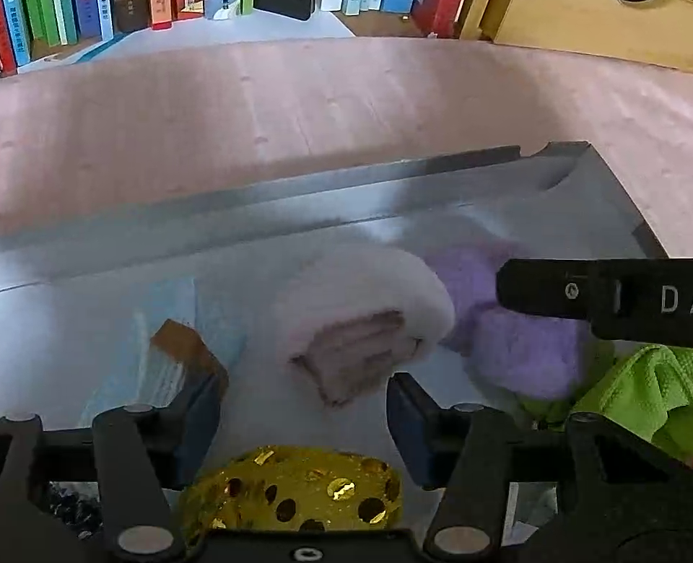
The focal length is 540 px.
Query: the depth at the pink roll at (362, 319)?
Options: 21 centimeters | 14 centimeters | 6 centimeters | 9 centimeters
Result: 21 centimeters
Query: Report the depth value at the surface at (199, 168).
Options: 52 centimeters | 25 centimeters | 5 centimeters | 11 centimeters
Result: 25 centimeters
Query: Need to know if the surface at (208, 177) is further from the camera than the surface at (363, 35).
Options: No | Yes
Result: No
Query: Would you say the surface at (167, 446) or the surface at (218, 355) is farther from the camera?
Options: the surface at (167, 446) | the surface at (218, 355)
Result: the surface at (218, 355)
